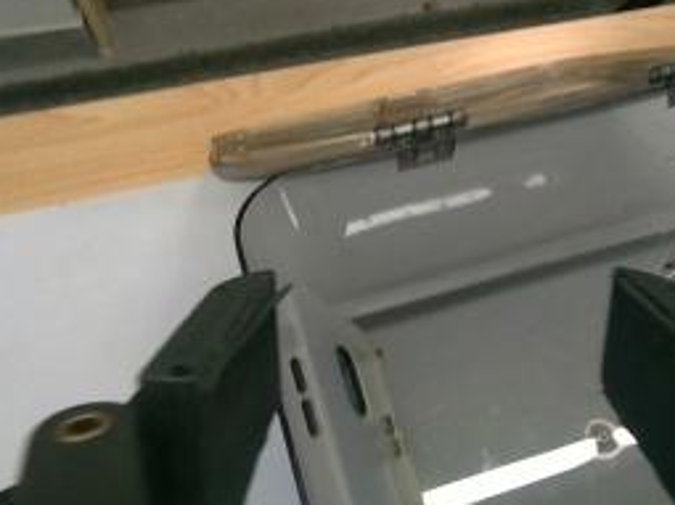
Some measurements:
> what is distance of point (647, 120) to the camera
20.2 cm.
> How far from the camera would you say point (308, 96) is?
35.6 cm.
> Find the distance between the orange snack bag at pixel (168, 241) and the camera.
The camera can't see the orange snack bag from here.
